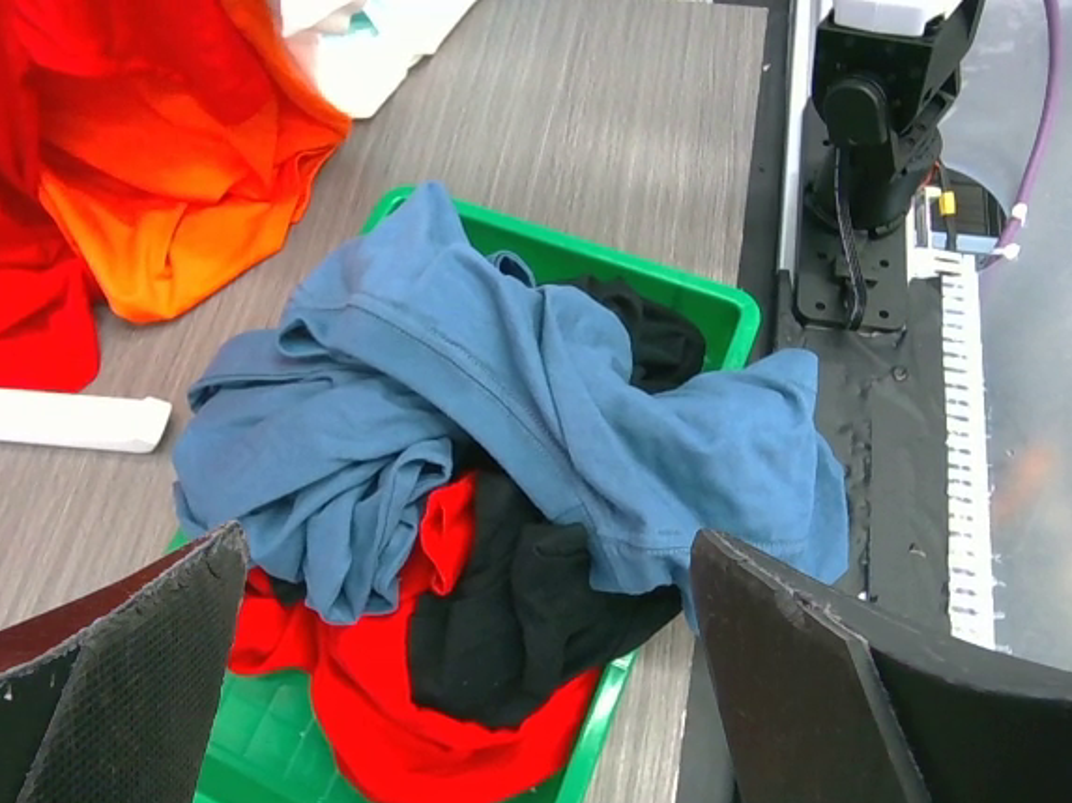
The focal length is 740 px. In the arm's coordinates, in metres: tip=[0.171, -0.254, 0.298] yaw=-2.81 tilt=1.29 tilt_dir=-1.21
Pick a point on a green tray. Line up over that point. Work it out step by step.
Green tray: pixel (272, 790)
Spot straight below the gripper: (521, 668)
Gap right in the picture ≈ -0.141 m
Gap up in the picture ≈ -0.050 m
Picture right, in the arm's axes = (cos(yaw), sin(yaw)) = (cos(-2.81), sin(-2.81)) = (-0.946, -0.326)
Picture up, in the arm's axes = (-sin(yaw), cos(yaw)) = (0.326, -0.946)
Move = gap right × picture right + gap up × picture up = -0.141 × (-0.946, -0.326) + (-0.050) × (0.326, -0.946) = (0.117, 0.093) m
Target = tip + move = (0.171, -0.254) + (0.117, 0.093) = (0.288, -0.161) m
Distance to move = √(0.117² + 0.093²) = 0.149 m
Lined up to begin with (within 0.02 m)? 0.149 ≥ 0.02, so no
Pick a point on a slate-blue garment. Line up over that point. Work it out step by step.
Slate-blue garment: pixel (408, 347)
Spot straight below the gripper: (521, 668)
Gap right in the picture ≈ -0.040 m
Gap up in the picture ≈ 0.120 m
Picture right, in the arm's axes = (cos(yaw), sin(yaw)) = (cos(-2.81), sin(-2.81)) = (-0.946, -0.326)
Picture up, in the arm's axes = (-sin(yaw), cos(yaw)) = (0.326, -0.946)
Move = gap right × picture right + gap up × picture up = -0.040 × (-0.946, -0.326) + 0.120 × (0.326, -0.946) = (0.077, -0.100) m
Target = tip + move = (0.171, -0.254) + (0.077, -0.100) = (0.248, -0.354) m
Distance to move = √(0.077² + (-0.100)²) = 0.126 m
Lined up to begin with (within 0.02 m)? 0.126 ≥ 0.02, so no
